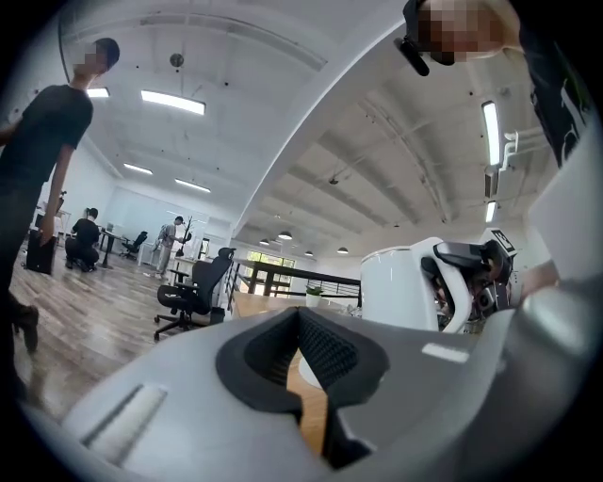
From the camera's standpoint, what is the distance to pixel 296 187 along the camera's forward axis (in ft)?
15.176

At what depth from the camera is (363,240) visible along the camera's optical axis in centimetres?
658.8

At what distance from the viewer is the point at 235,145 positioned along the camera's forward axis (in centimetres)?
302.9

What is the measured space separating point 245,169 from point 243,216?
161.7 cm

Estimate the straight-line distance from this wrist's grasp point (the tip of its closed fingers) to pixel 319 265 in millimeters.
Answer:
7394

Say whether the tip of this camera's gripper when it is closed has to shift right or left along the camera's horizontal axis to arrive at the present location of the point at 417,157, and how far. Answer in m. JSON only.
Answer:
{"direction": "right", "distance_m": 2.391}

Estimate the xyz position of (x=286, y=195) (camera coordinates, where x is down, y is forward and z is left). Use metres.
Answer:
(-1.665, 5.204, 0.502)

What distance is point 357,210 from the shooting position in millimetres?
5063

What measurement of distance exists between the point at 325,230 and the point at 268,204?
123.36 inches

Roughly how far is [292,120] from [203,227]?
4603 mm

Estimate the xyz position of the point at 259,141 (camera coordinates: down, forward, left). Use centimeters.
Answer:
(-228.4, 286.5, 94.6)

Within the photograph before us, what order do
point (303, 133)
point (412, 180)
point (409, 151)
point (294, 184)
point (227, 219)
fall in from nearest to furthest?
point (303, 133), point (409, 151), point (412, 180), point (294, 184), point (227, 219)

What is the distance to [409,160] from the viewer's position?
2254 mm

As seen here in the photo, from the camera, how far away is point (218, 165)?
3.840m

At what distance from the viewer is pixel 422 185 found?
2.779m

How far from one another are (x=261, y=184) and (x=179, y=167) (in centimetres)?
442.1

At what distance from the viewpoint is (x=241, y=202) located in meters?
5.662

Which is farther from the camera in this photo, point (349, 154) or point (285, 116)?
point (349, 154)

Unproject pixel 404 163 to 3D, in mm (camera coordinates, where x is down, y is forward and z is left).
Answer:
(-1730, 2568, -2368)

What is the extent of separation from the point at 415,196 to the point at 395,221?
233.0 cm

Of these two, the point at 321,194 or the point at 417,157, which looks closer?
the point at 417,157

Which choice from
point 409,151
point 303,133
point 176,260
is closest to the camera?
point 303,133

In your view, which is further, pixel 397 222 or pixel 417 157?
pixel 397 222

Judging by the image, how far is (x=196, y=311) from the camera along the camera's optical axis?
1219mm

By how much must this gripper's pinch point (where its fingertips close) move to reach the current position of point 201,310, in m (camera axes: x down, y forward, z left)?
(0.708, 1.138, 1.068)

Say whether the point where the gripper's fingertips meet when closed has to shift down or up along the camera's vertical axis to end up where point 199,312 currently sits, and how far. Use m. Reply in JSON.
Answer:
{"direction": "down", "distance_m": 0.726}

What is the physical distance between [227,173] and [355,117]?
4.138 m
